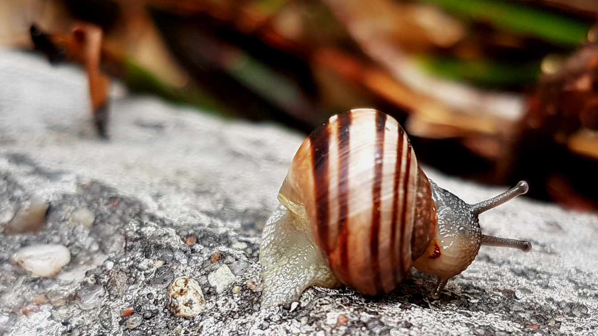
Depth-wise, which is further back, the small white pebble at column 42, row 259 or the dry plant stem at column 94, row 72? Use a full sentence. Between the small white pebble at column 42, row 259 and the dry plant stem at column 94, row 72, the greater distance from the camera belongs to the dry plant stem.
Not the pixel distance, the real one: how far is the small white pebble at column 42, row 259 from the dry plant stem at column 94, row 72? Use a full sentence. The dry plant stem at column 94, row 72 lies at a distance from the small white pebble at column 42, row 259 of about 0.037 m.
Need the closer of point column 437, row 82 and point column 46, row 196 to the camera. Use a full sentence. Of point column 437, row 82 and point column 46, row 196, the one in front from the camera's view is point column 46, row 196.
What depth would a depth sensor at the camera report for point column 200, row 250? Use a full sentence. In this image, the depth of point column 200, row 250 is roughly 0.074 m.
